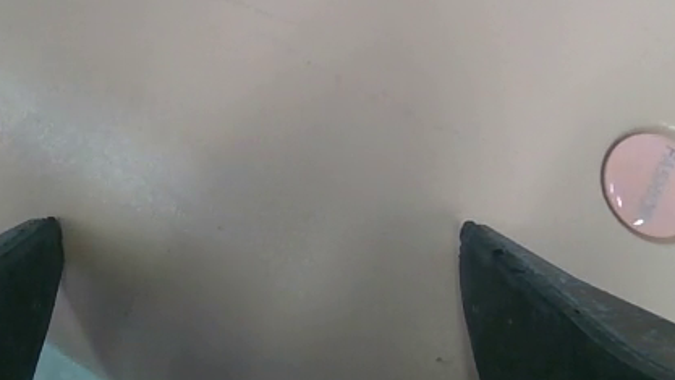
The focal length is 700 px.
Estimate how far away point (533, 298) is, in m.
0.105
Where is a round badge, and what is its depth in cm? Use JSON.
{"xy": [656, 173], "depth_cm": 16.0}
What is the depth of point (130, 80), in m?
0.155
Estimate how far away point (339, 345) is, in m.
0.148
